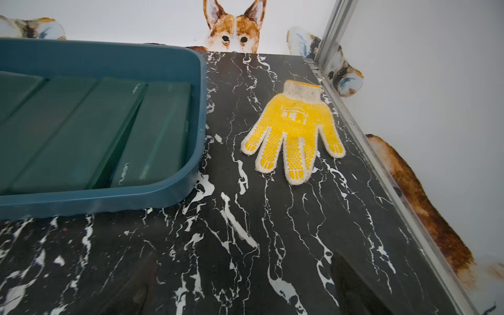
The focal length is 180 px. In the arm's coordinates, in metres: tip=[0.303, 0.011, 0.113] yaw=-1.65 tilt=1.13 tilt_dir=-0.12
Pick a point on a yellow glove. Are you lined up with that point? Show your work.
Yellow glove: pixel (293, 130)
Spot straight below the gripper: (236, 282)
Offset right in the image ≈ 0.086 m
Offset up in the image ≈ 0.199 m
Image right, in the arm's axes = (cos(yaw), sin(yaw)) = (cos(-1.65), sin(-1.65)) = (-0.079, -0.997)
Image up, in the arm's axes = (-sin(yaw), cos(yaw)) = (0.997, -0.079)
Move = offset right × image right + offset up × image up = 0.086 × (-0.079, -0.997) + 0.199 × (0.997, -0.079) = (0.192, -0.101) m
Target = tip + move = (0.303, 0.011) + (0.192, -0.101) = (0.495, -0.090) m
Distance to move = √(0.192² + (-0.101)²) = 0.217 m
Lined up (within 0.02 m)? 0.217 ≥ 0.02, so no
